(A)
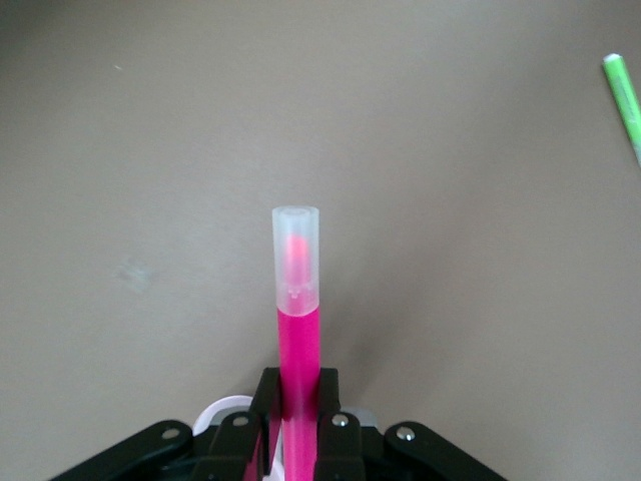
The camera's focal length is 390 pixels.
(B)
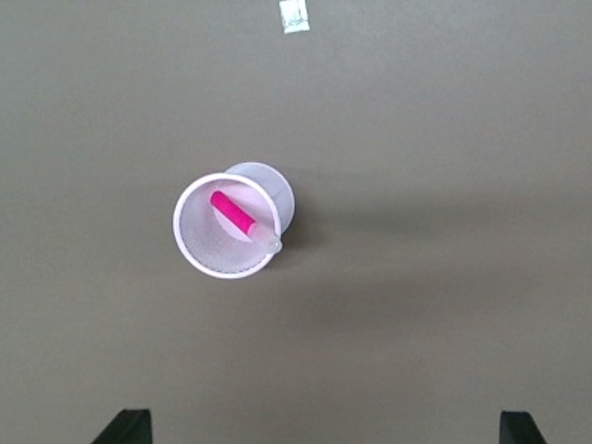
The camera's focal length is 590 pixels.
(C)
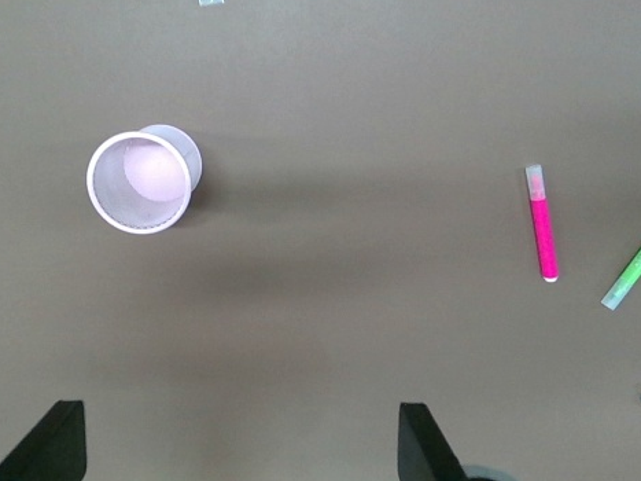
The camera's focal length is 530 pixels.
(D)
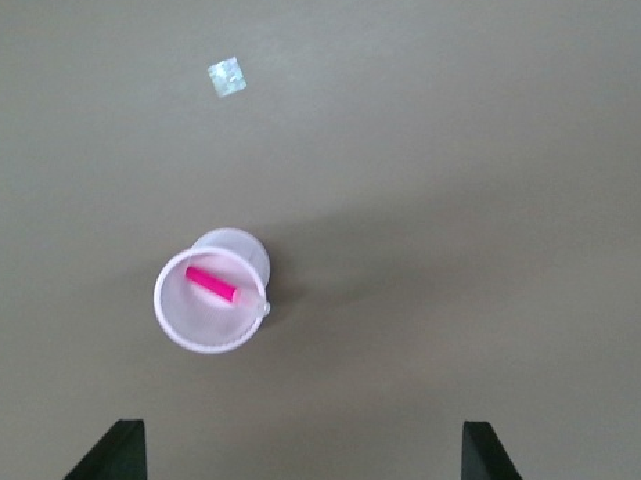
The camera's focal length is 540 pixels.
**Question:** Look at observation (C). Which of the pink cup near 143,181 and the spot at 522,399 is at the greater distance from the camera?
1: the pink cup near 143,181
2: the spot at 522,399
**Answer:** 2

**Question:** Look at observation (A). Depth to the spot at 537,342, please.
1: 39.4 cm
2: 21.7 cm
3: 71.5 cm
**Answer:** 1

